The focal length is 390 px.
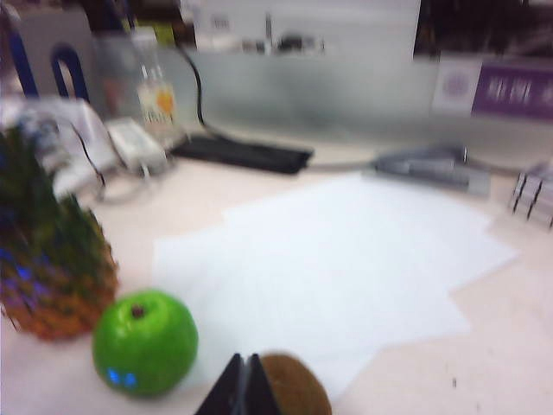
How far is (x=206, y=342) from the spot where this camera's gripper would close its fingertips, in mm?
279

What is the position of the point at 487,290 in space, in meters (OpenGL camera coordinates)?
(0.210, -0.085, -0.402)

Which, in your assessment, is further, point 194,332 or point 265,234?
point 265,234

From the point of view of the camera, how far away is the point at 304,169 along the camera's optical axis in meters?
0.650

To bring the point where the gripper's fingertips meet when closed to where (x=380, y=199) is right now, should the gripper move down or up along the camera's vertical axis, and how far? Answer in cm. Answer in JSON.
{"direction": "up", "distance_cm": 4.7}

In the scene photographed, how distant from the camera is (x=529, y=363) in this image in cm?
32.8

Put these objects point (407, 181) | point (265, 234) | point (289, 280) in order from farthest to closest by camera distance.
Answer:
point (407, 181)
point (265, 234)
point (289, 280)

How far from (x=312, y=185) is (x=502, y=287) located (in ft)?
0.947

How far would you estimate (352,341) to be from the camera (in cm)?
35.1

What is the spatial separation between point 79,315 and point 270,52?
0.529 m

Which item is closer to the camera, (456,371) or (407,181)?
(456,371)

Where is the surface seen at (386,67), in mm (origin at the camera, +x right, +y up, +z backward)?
(168, 222, -630)

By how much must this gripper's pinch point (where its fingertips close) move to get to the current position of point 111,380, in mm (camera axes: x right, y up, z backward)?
(-113, -89, -189)

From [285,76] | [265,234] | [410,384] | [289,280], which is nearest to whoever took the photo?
[410,384]

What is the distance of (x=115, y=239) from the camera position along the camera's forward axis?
19.44 inches

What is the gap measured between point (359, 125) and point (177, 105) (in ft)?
1.253

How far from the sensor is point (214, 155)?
693mm

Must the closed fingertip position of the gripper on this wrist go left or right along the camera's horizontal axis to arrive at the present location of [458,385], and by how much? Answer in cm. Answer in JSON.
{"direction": "right", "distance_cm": 14.9}

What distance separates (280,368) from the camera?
0.913 feet

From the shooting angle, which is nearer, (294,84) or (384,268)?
(384,268)

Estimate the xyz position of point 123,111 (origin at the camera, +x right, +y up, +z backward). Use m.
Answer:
(-0.355, 0.211, -0.884)

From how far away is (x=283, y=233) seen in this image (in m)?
0.496

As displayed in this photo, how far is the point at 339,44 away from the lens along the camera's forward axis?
771 mm

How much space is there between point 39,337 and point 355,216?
37.3 cm

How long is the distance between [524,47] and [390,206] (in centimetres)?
45.8

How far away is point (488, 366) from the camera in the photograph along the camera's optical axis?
0.328 m

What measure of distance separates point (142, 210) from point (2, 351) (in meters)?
0.242
